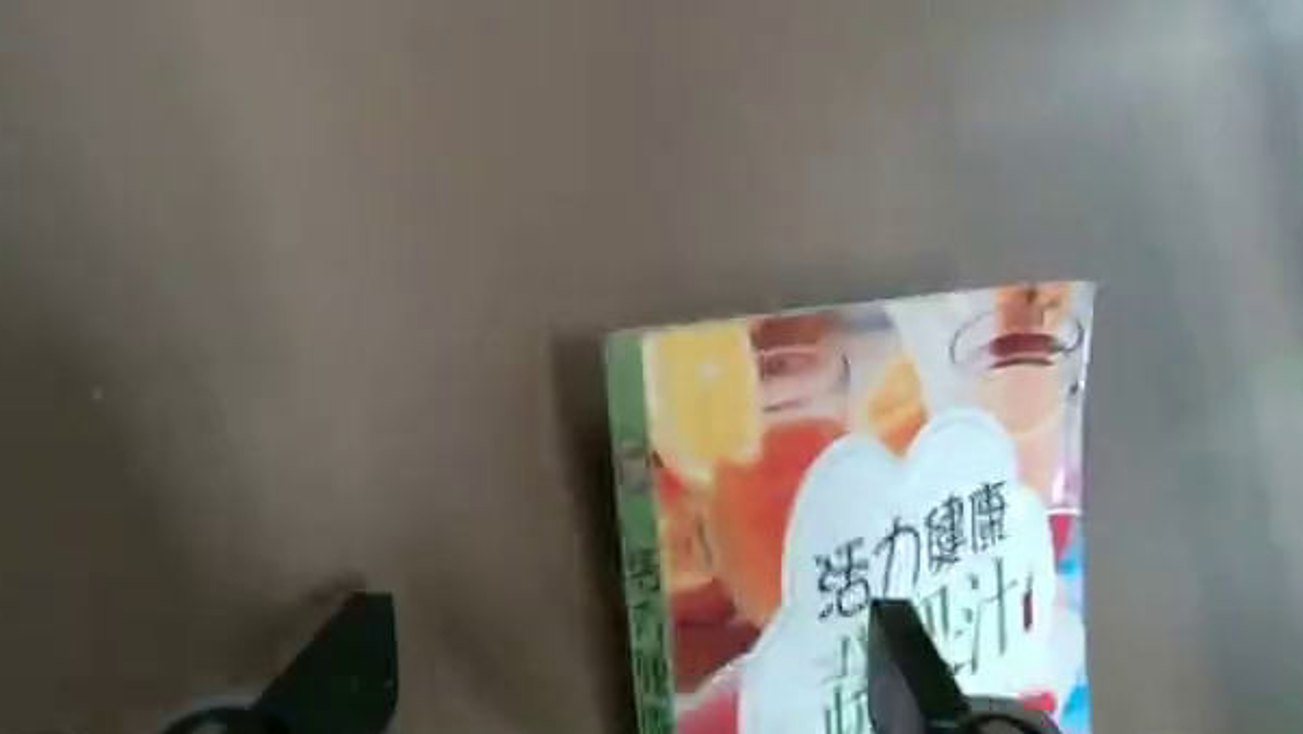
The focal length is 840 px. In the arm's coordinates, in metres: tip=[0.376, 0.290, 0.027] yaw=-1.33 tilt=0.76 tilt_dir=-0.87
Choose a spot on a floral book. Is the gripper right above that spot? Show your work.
Floral book: pixel (823, 460)
Spot straight below the gripper: (560, 599)
Offset right in the picture ≈ 0.050 m
Offset up in the picture ≈ 0.030 m
Picture right, in the arm's axes = (cos(yaw), sin(yaw)) = (cos(-1.33), sin(-1.33)) = (0.238, -0.971)
Picture up, in the arm's axes = (-sin(yaw), cos(yaw)) = (0.971, 0.238)
Move = offset right · picture right + offset up · picture up = 0.050 · (0.238, -0.971) + 0.030 · (0.971, 0.238) = (0.041, -0.041) m
Target = tip + move = (0.376, 0.290) + (0.041, -0.041) = (0.417, 0.249) m
Distance to move = √(0.041² + (-0.041)²) = 0.058 m
Lined up (within 0.02 m)? 0.058 ≥ 0.02, so no
